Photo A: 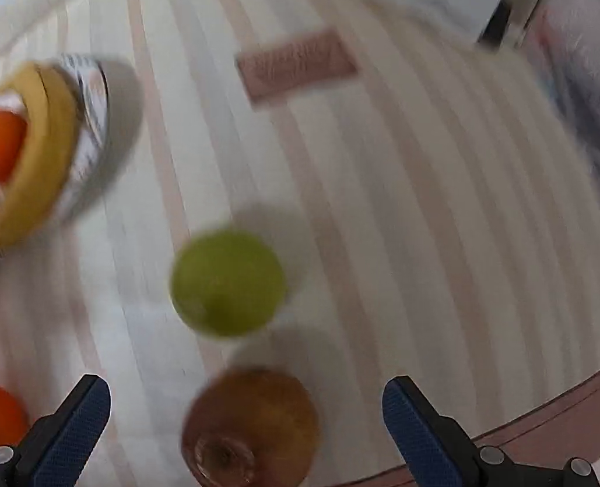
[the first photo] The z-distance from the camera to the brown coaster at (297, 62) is 22.4 centimeters.
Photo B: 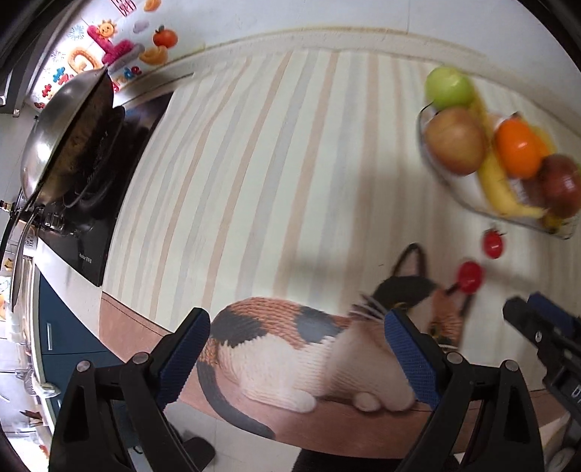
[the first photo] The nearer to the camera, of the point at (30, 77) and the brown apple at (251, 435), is the brown apple at (251, 435).
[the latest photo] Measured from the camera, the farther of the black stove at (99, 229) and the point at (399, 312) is the black stove at (99, 229).
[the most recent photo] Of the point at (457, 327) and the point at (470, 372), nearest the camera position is the point at (470, 372).
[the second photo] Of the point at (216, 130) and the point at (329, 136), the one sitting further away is the point at (216, 130).
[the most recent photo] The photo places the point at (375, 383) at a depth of 17.1 centimeters.
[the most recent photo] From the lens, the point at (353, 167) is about 23.3 centimeters away.
